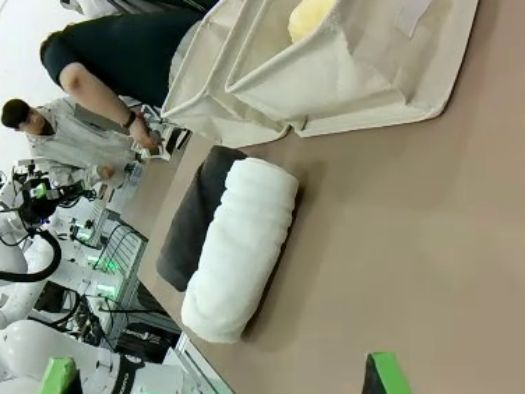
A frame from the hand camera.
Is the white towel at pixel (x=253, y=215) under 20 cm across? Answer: Yes.
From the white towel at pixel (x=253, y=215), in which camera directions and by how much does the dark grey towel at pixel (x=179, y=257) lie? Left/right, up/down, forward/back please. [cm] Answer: left: 9.7, down: 5.2 and forward: 15.7
